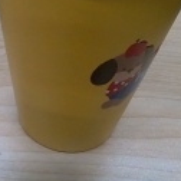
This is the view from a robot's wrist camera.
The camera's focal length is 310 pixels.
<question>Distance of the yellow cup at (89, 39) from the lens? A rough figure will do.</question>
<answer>around 10 centimetres</answer>
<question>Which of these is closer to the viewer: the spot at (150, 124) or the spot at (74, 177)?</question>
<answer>the spot at (74, 177)</answer>
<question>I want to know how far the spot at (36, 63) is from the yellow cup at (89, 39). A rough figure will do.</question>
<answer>around 3 centimetres</answer>
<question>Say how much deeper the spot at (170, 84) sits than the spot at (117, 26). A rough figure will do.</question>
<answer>around 12 centimetres</answer>
